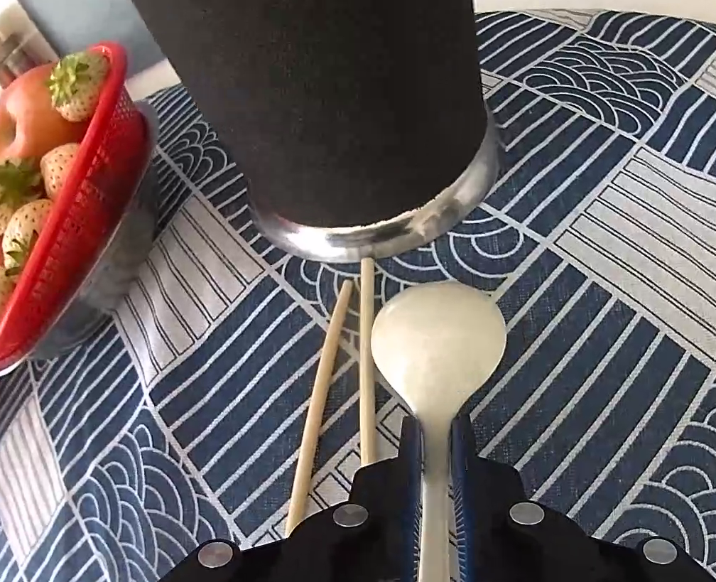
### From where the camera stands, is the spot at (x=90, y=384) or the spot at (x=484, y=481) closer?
The spot at (x=484, y=481) is in front.

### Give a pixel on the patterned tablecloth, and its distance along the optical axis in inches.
(x=712, y=291), 5in

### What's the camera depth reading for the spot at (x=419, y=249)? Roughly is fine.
Looks like 6in.

